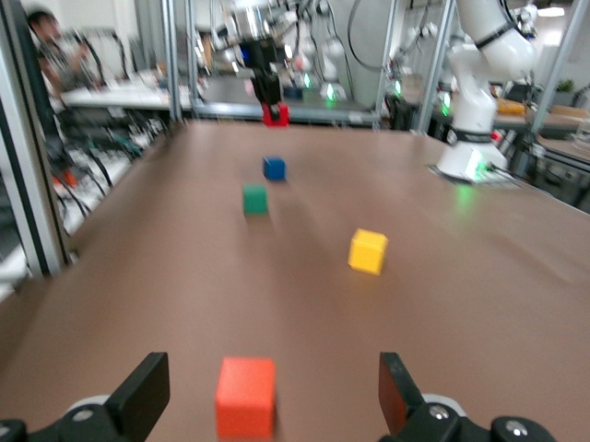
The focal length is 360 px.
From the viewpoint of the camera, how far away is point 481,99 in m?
1.012

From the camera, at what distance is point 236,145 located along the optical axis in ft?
4.319

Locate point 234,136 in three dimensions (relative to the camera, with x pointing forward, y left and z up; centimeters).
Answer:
(144.1, 25.5, 35.7)

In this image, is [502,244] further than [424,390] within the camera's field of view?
Yes

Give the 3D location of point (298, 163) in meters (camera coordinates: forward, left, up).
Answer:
(1.154, -0.001, 0.199)

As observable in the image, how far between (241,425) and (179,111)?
1492 millimetres

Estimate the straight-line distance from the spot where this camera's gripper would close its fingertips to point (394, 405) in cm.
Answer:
5.9

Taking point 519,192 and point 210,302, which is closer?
point 210,302

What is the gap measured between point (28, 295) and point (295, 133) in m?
1.260

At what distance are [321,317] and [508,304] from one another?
29.5 centimetres

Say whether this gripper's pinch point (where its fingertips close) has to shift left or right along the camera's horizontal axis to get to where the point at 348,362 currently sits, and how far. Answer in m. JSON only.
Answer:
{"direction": "right", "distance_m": 0.070}

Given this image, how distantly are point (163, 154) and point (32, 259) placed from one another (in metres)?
0.699

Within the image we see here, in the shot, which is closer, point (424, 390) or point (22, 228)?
point (424, 390)

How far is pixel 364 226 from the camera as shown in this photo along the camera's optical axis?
756mm

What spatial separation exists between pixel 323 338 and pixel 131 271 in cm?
31.5

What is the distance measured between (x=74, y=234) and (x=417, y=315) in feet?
1.971

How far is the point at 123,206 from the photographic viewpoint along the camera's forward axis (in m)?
0.765

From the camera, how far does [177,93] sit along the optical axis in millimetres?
1532

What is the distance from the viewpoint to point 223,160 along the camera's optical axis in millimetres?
1131

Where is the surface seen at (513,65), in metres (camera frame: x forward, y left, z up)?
(0.916, -0.559, 0.413)

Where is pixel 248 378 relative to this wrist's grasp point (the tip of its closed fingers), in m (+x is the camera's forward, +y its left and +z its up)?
(0.163, 0.035, -0.078)

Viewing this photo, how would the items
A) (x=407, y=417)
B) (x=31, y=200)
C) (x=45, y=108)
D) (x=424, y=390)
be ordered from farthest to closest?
1. (x=45, y=108)
2. (x=31, y=200)
3. (x=424, y=390)
4. (x=407, y=417)

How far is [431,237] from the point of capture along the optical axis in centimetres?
73.1

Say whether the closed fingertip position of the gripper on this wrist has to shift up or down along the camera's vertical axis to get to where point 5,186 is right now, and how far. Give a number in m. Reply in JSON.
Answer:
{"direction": "up", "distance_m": 0.112}

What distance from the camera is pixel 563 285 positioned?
0.597 m

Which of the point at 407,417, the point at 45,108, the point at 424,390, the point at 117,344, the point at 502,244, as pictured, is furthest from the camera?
the point at 45,108

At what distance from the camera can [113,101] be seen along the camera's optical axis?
84.08 inches
